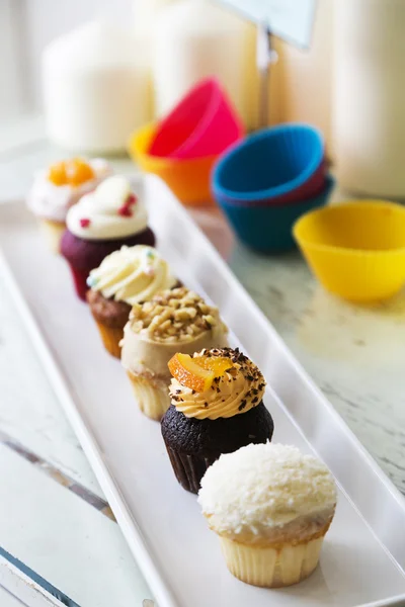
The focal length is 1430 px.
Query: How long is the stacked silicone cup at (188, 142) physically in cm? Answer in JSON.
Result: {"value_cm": 7.6}
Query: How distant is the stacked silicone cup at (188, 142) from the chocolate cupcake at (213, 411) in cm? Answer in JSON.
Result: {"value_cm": 35.1}
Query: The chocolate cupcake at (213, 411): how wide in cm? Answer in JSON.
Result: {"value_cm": 5.4}
